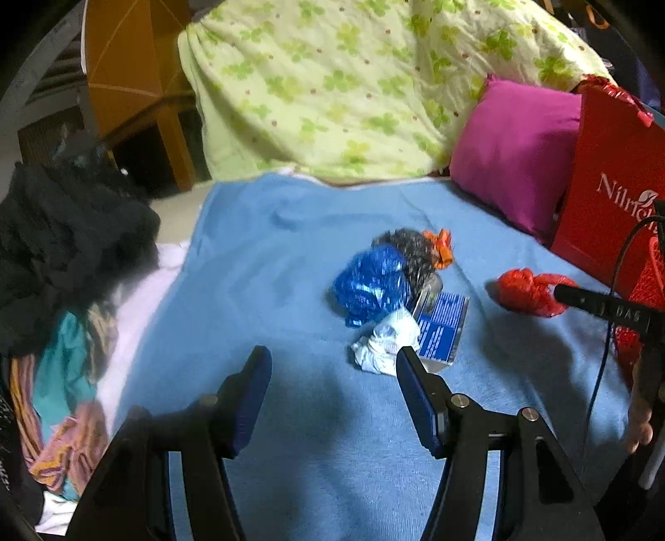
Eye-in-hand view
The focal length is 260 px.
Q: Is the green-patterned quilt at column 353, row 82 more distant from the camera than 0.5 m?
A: Yep
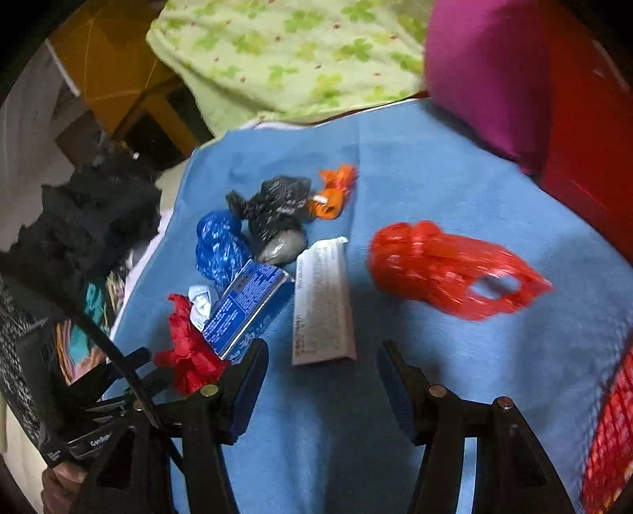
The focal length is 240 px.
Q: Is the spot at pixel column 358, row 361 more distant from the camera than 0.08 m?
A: Yep
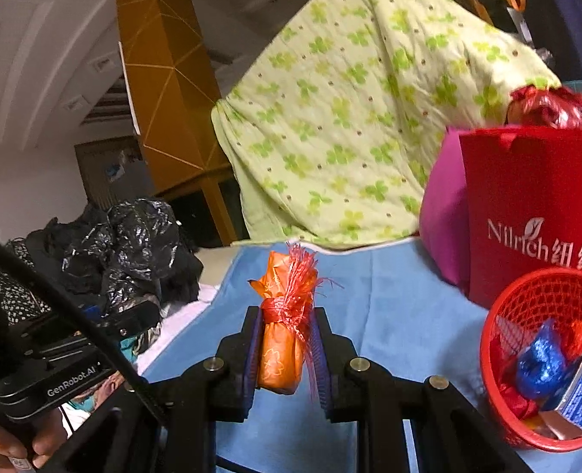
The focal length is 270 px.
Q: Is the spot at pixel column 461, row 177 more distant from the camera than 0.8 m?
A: Nope
